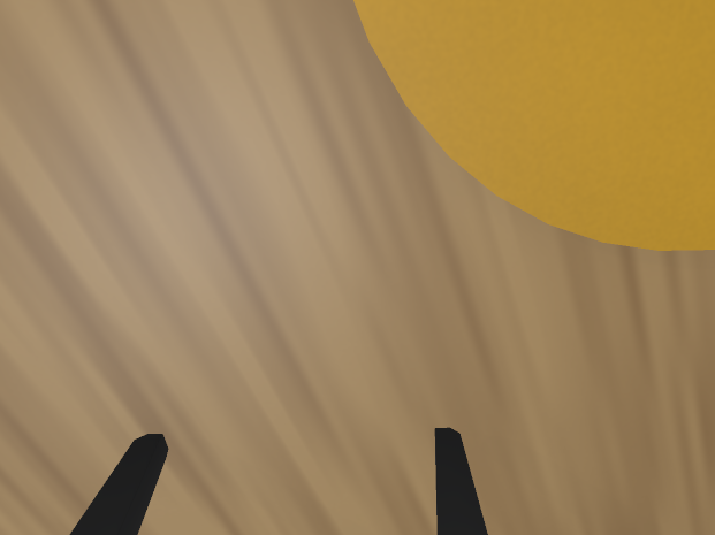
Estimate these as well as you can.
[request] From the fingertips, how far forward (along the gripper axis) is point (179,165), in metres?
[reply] 0.007 m ahead.
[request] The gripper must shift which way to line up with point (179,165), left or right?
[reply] Left, judging by the image.
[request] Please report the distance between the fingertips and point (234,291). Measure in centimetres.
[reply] The gap is 2.4 cm.
